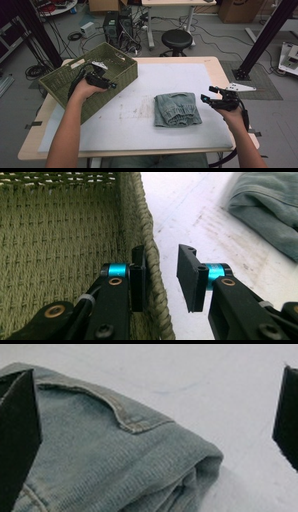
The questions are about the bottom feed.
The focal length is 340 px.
Compute the norm of the vector from point <226, 447> to the jeans at <97, 461>. (Unit: inches) Roughly is fine. Just the number.

4

Please tell me the depth of the jeans at <97, 461> as seen from the camera. (Unit: inches) Roughly is fine. Just the number.

7

Answer this for the image: point <7, 346> closer to the camera than point <176, 446>? Write 1 for yes and 0 for no.

0

Calculate the distance from point <264, 392> to point <278, 511>. (Unit: inches) Roughly is fine. Just the number.

4

